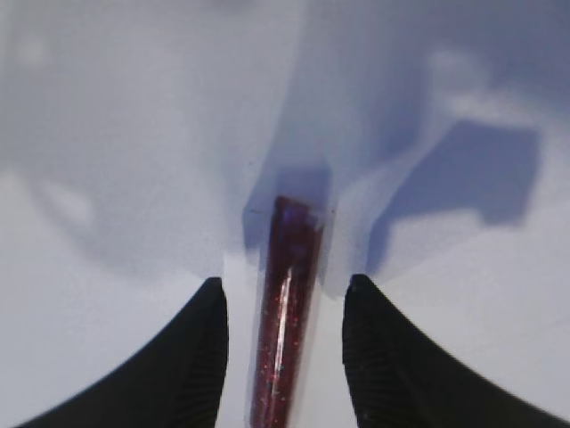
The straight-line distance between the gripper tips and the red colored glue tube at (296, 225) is 2.0 cm.
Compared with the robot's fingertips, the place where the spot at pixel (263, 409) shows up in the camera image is lower.
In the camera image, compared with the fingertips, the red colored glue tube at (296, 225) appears higher.
